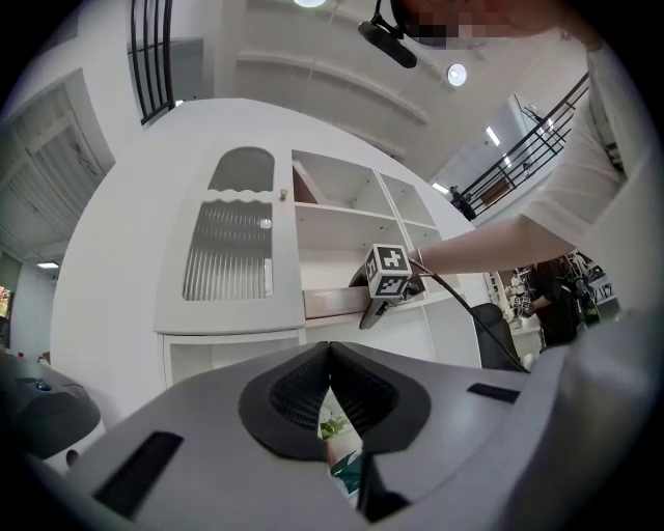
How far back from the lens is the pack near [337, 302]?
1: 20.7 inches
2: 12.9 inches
2: 12.9 inches
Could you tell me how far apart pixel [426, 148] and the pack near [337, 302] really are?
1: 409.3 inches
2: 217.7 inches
2: 217.7 inches
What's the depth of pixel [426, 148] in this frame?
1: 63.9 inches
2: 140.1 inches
2: 140.1 inches
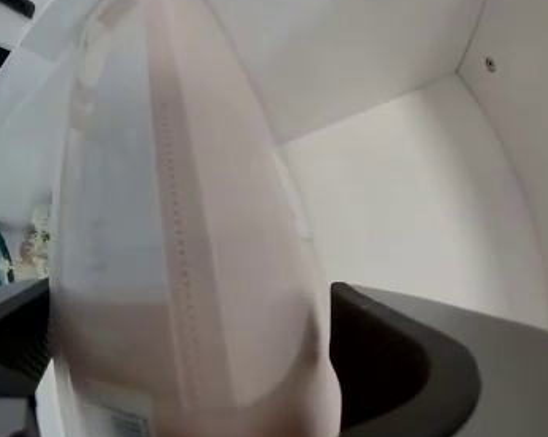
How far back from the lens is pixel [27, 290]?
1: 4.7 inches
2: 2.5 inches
2: 2.5 inches
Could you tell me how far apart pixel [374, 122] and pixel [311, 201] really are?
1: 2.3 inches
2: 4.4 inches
2: 4.4 inches
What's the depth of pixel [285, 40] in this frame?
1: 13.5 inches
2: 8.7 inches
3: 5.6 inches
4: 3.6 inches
3: 5.6 inches
